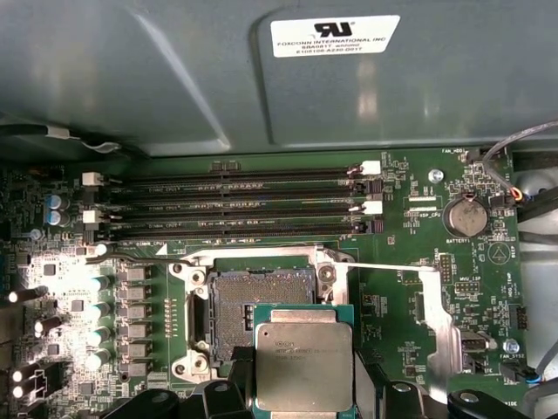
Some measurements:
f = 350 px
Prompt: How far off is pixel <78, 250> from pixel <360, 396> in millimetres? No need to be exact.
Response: About 167 millimetres

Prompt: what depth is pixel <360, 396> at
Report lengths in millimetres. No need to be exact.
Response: About 128 millimetres

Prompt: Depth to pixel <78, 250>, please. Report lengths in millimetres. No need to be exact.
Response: About 195 millimetres

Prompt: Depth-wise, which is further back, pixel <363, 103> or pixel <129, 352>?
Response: Pixel <129, 352>

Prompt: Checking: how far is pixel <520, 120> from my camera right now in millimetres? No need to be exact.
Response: About 155 millimetres

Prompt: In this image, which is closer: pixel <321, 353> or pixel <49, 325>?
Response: Pixel <321, 353>

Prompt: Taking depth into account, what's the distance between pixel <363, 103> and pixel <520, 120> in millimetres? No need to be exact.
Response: About 81 millimetres

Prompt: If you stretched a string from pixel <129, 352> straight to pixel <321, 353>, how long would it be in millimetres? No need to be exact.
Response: About 111 millimetres

